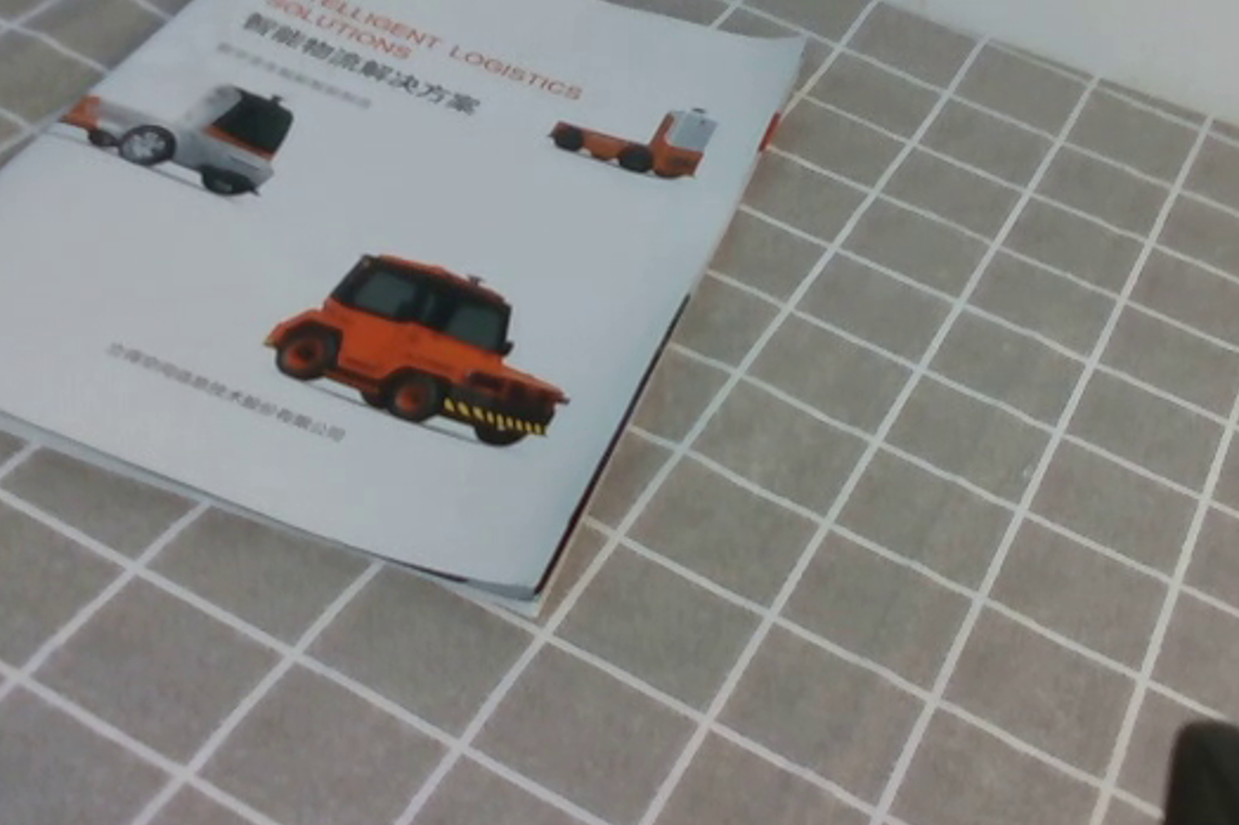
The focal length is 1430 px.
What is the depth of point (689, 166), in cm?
52.4
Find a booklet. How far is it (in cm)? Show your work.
Location: (355, 258)
Opposite edges: (67, 112), (670, 328)
Apparent size = sqrt((670 - 67)^2 + (328 - 112)^2) = 641 px
Real size: about 21.7 cm
Distance from the camera = focal length * real size / apparent size = 1430 * 21.7 / 641 = 48.4 cm
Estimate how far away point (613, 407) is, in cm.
43.8
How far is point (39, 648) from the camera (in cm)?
35.7
